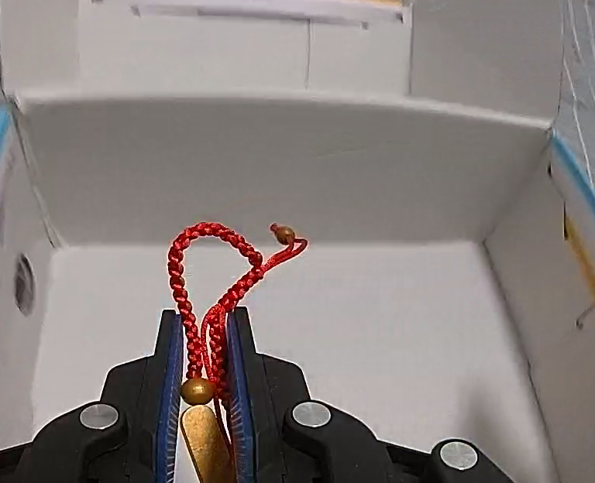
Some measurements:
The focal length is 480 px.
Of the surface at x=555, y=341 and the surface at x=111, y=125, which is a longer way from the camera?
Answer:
The surface at x=555, y=341
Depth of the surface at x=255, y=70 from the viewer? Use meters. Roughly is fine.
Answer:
0.44 m
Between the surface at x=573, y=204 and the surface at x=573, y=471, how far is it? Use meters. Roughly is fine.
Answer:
0.17 m
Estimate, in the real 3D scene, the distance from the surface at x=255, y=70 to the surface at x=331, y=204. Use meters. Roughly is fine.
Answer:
0.21 m
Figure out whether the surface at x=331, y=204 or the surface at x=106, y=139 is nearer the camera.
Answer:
The surface at x=106, y=139
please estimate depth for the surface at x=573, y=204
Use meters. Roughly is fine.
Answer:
0.27 m
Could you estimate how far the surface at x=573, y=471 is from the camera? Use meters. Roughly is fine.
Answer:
0.25 m
